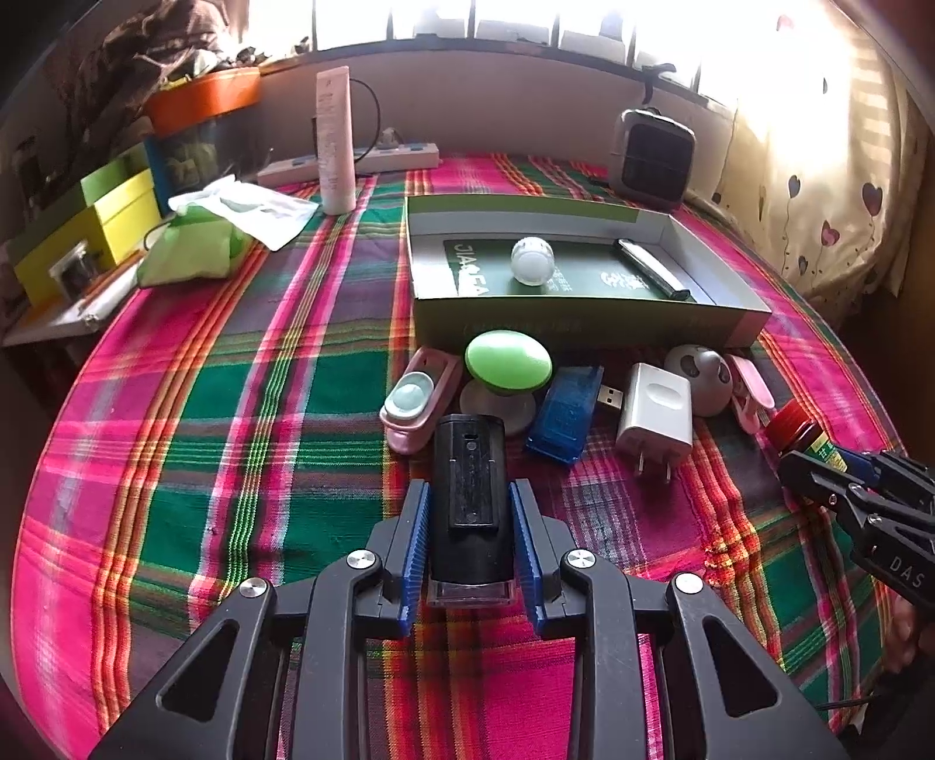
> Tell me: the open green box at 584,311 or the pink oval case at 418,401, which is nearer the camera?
the pink oval case
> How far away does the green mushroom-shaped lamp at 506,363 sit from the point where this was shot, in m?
0.13 m
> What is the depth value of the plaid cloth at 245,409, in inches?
6 in
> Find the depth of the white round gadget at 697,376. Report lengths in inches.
6 in
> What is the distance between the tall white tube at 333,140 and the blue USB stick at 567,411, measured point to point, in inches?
12 in
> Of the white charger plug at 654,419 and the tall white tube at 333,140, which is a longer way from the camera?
the tall white tube
